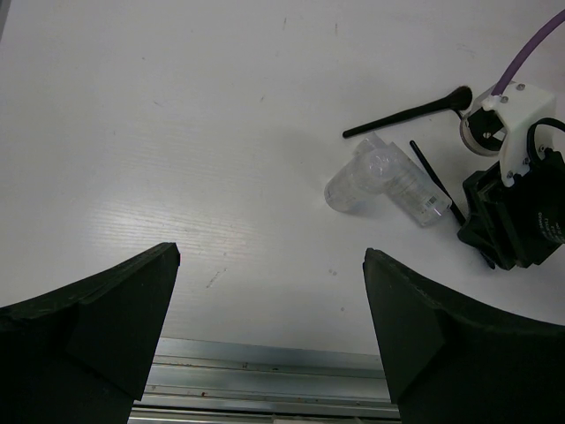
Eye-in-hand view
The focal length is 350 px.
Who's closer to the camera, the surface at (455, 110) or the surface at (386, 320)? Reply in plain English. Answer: The surface at (386, 320), it seems.
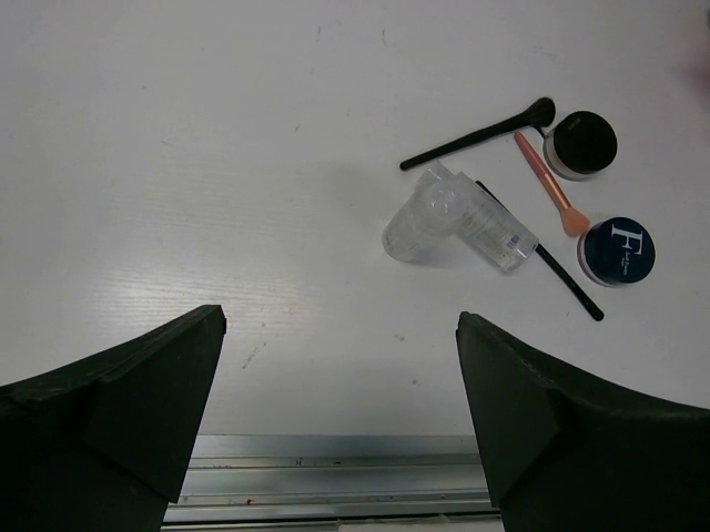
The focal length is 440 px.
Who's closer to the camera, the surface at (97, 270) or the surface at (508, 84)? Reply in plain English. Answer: The surface at (97, 270), it seems.
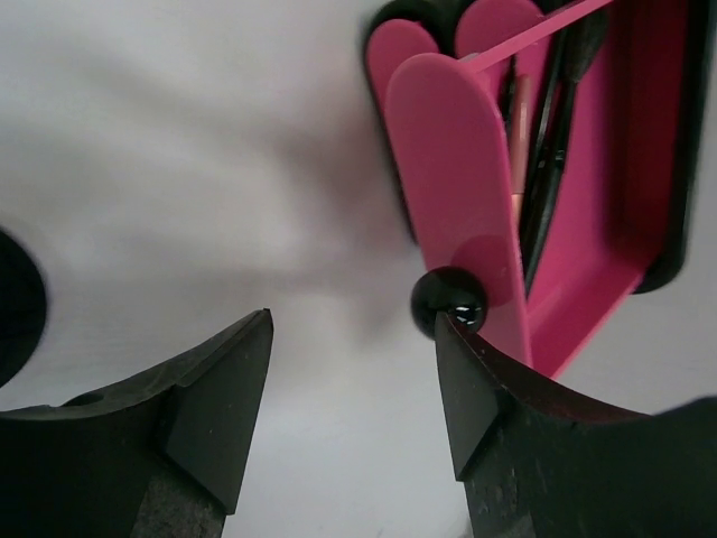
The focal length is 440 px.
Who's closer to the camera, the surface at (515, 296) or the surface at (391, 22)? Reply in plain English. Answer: The surface at (515, 296), it seems.
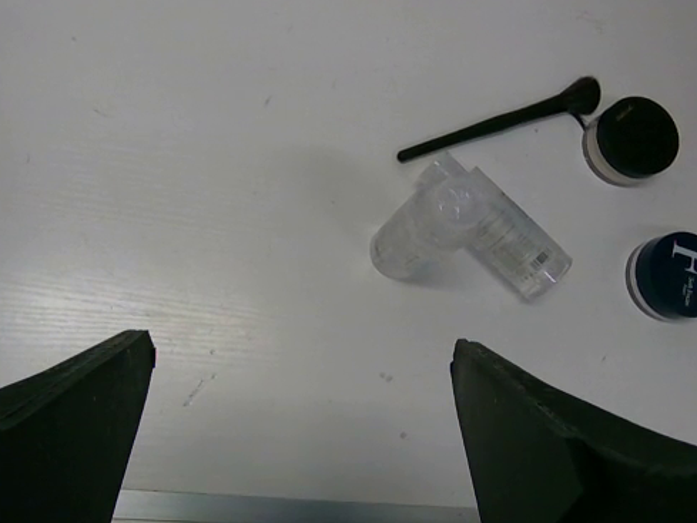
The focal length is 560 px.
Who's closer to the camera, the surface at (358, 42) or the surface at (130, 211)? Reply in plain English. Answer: The surface at (130, 211), it seems.
